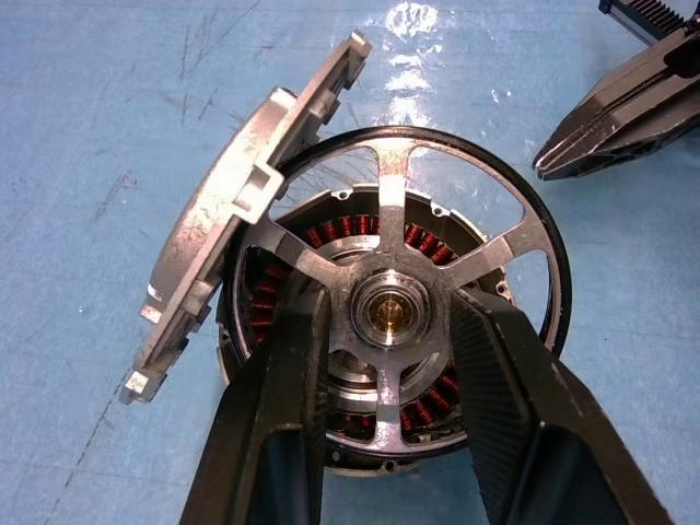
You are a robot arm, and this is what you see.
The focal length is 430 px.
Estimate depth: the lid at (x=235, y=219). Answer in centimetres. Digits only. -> 9.0
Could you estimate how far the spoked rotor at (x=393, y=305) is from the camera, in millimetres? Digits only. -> 107
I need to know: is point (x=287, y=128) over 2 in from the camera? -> yes
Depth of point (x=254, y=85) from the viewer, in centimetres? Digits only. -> 22.4
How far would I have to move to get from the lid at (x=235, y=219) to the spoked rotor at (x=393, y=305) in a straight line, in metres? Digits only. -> 0.043
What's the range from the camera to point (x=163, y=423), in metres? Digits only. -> 0.160
